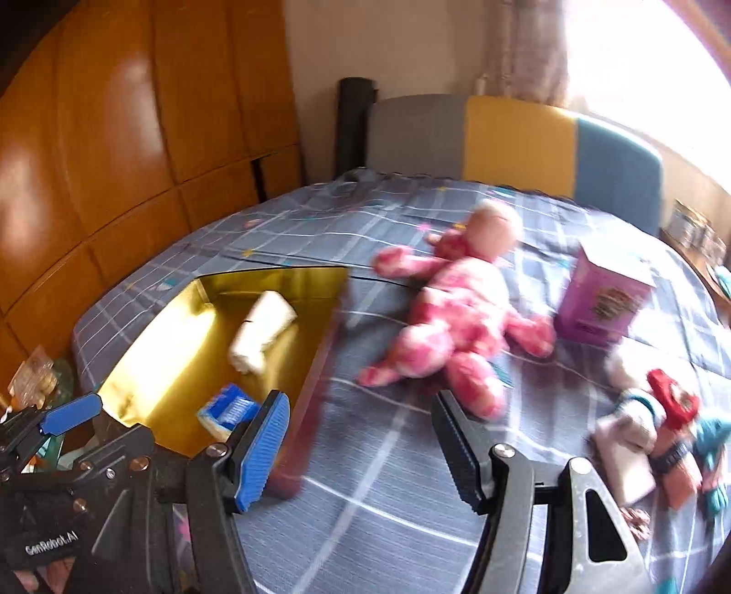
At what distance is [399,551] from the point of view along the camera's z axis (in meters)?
0.151

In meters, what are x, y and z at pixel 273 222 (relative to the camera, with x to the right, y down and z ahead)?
(-0.229, -0.259, 0.695)

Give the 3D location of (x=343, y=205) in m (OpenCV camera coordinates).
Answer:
(-0.043, -0.316, 0.733)

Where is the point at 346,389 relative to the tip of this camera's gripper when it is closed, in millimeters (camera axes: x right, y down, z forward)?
(-14, 34, 144)

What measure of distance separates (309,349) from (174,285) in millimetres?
405

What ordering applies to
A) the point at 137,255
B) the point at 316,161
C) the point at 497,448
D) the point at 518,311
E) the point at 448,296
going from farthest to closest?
the point at 316,161 → the point at 137,255 → the point at 518,311 → the point at 448,296 → the point at 497,448

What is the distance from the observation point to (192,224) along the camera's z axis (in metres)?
0.891

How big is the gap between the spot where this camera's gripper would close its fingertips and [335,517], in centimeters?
12.7

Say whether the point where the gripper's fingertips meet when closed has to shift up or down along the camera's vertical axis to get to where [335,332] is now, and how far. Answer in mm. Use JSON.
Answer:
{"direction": "up", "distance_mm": 23}

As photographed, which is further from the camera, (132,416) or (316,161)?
(316,161)

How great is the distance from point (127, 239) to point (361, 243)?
79.0 centimetres

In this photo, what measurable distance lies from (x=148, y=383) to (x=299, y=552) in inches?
11.85

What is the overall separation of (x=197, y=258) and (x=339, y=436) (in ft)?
1.924

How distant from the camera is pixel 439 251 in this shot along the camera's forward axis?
370mm

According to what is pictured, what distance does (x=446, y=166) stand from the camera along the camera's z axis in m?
0.813

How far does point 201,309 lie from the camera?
0.427 m

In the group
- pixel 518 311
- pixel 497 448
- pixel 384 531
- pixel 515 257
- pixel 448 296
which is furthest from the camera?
pixel 515 257

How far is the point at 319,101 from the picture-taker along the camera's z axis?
3.563ft

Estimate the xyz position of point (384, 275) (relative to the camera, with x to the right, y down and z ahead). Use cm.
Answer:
(2.8, -4.7, 30.1)

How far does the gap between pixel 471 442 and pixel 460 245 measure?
30.9 centimetres

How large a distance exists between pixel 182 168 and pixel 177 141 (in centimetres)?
11.1

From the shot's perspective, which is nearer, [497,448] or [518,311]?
[497,448]

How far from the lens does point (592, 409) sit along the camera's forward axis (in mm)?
212

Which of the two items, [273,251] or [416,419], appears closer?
[416,419]

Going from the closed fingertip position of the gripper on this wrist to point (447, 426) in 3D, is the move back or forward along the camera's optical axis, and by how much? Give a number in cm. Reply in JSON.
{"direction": "back", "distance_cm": 3.4}

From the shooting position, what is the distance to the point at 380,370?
266 mm

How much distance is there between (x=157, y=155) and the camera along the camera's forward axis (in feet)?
2.136
